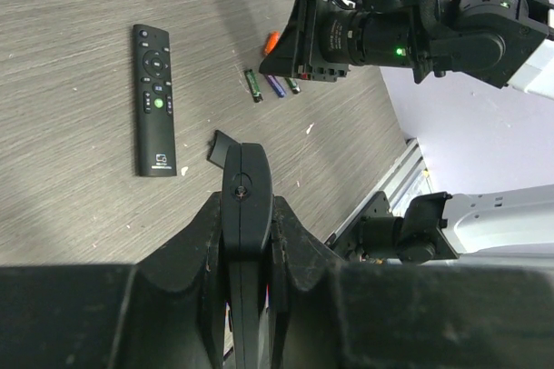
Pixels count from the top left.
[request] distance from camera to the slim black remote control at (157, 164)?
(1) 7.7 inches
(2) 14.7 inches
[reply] 2
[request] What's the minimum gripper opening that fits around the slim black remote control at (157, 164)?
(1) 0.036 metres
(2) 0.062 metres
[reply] 1
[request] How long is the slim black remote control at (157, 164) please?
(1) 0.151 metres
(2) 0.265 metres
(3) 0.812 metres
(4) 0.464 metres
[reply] 1
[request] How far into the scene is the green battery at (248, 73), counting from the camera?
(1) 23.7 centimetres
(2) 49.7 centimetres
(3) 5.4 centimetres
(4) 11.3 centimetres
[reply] 2
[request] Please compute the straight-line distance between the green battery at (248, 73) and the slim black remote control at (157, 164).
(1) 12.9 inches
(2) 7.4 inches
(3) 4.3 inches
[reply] 2
